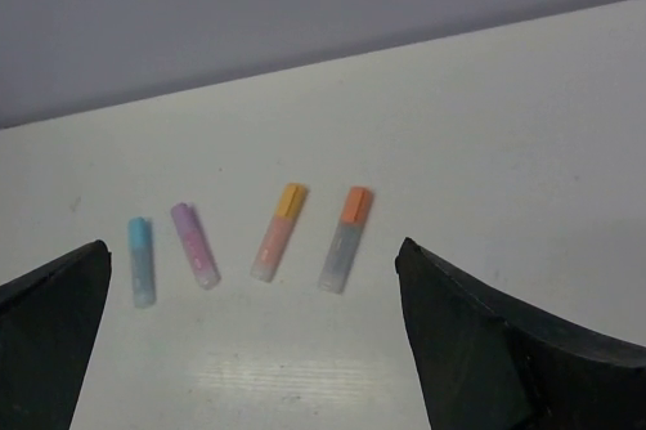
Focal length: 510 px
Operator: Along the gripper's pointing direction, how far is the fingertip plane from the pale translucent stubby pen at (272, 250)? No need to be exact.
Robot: 0.23 metres.
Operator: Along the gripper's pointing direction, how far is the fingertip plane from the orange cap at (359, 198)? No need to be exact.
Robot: 0.27 metres.
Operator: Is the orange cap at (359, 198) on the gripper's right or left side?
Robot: Right.
